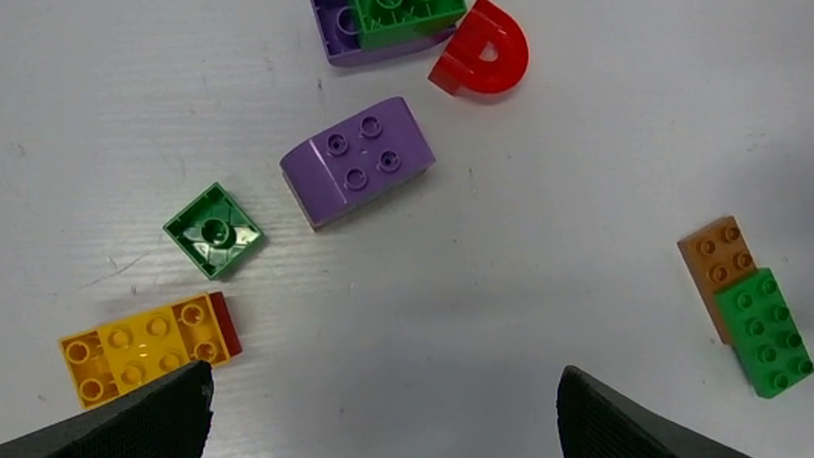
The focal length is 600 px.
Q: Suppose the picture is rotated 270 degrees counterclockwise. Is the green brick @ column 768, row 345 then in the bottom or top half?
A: Bottom
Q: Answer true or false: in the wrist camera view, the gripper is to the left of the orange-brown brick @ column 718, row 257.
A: True
